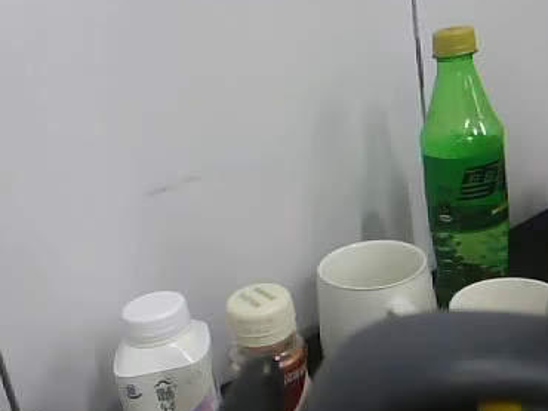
The picture puts the spot at x=199, y=104 at a depth of 53 centimetres.
The depth gap between the spot at x=197, y=125 and the farther spot at x=359, y=224 is 11 centimetres.
The direct distance between the spot at x=359, y=224 and the spot at x=18, y=261 works out to 29 centimetres.
A string stretched from the spot at x=262, y=168 to the spot at x=199, y=104 would measure 7 centimetres.
Judging by eye, the spot at x=262, y=168 is 57 centimetres from the camera.
From the lens, the spot at x=267, y=104 is about 56 centimetres away.
The vector from the spot at x=458, y=143 to the spot at x=267, y=104 has a length of 15 centimetres.
